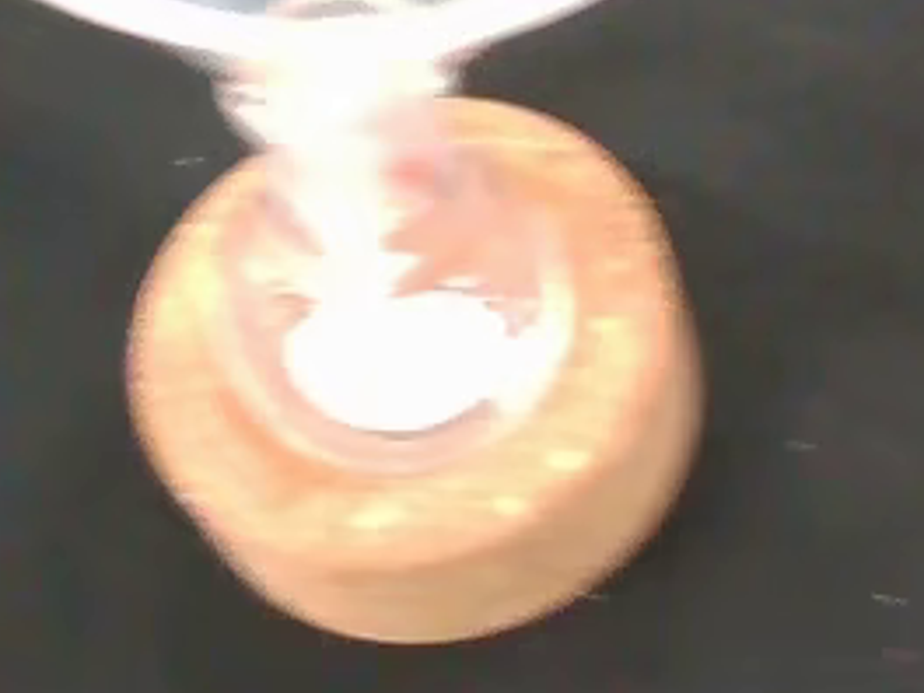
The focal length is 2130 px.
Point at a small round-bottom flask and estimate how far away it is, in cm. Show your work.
Position in the image: (414, 365)
Endpoints: (198, 207), (653, 528)
Size in the image = √((653 - 198)² + (528 - 207)²) = 557 px
Real size ≈ 8.3 cm
Distance = focal length × real size / size in the image = 2130 × 8.3 / 557 = 31.7 cm
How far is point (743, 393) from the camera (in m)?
0.327
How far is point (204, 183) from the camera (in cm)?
36.1
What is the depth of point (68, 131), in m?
0.371
